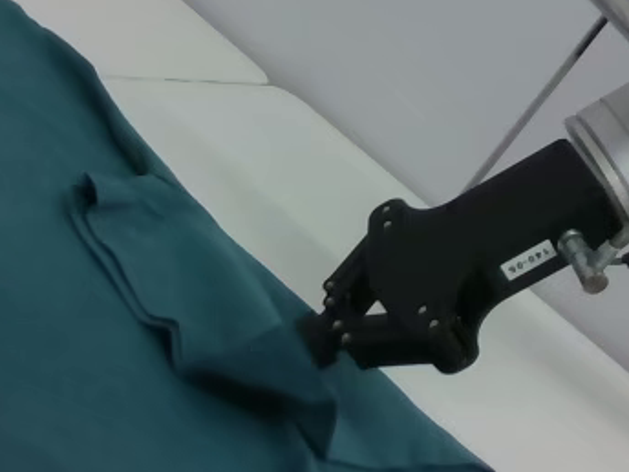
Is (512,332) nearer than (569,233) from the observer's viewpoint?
No

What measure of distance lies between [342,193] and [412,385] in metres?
0.221

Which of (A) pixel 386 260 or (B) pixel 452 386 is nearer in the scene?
(A) pixel 386 260

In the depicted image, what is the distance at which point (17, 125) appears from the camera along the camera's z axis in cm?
55.4

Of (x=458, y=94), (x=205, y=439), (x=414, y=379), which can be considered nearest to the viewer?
(x=205, y=439)

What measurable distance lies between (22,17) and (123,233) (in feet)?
0.733

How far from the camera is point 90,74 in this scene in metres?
0.647

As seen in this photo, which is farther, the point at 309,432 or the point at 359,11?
the point at 359,11

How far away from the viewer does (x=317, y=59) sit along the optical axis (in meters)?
0.914

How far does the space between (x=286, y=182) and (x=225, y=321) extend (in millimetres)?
236

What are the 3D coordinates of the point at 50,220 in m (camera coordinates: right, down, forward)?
(-0.119, -0.007, 0.495)

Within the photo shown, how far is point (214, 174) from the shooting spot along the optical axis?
665 mm

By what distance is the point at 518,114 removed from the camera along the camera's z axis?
850 millimetres

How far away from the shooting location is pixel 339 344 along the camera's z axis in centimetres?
48.7

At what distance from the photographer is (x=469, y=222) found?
45.5 centimetres

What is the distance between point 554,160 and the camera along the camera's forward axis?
45.0cm

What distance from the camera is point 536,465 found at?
23.54 inches

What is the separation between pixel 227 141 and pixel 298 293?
16.9cm

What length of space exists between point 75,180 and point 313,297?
0.145 m

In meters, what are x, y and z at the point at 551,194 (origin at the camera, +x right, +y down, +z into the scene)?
(0.092, -0.016, 0.442)

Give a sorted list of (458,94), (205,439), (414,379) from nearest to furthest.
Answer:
1. (205,439)
2. (414,379)
3. (458,94)

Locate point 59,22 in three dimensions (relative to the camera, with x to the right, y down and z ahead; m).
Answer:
(-0.167, -0.140, 0.719)

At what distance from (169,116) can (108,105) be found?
74 mm
